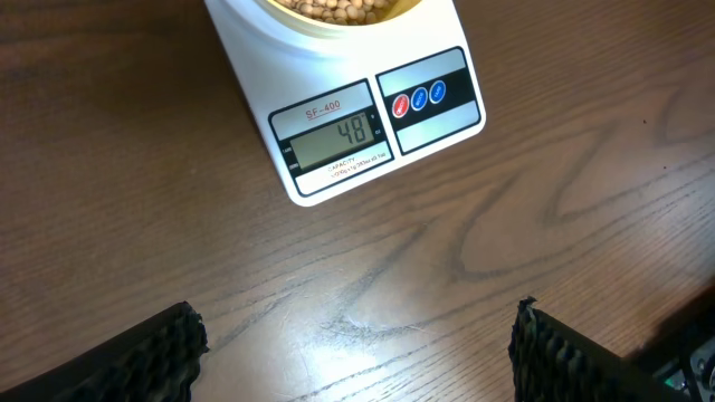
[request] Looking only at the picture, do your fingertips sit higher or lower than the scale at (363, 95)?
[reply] lower
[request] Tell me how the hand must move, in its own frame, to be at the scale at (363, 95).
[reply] 0.002 meters to the right, 0.031 meters up, 0.165 meters forward
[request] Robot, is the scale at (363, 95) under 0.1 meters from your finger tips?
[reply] no
